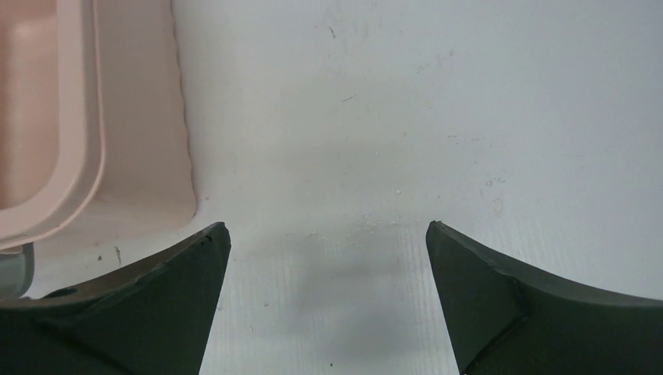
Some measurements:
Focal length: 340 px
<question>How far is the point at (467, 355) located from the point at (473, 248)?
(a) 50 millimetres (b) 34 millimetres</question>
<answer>b</answer>
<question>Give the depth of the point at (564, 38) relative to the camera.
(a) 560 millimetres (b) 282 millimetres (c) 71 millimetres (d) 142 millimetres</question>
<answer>b</answer>
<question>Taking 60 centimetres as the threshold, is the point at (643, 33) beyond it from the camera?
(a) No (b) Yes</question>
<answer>a</answer>
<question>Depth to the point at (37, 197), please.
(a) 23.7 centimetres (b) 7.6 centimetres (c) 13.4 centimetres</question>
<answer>c</answer>
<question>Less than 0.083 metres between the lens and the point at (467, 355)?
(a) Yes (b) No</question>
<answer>b</answer>
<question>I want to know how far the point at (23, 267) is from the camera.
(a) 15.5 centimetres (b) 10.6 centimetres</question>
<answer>a</answer>
